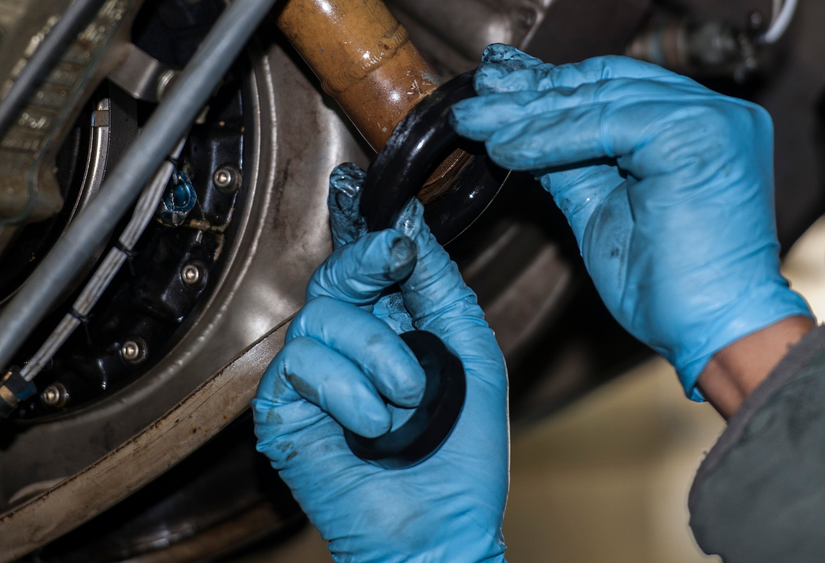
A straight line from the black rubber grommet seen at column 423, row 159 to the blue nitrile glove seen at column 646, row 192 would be 0.104 m long.
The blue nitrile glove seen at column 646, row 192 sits 0.393 m from the camera.
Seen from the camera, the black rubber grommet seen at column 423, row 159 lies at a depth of 0.376 m.
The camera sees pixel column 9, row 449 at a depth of 0.553 m.
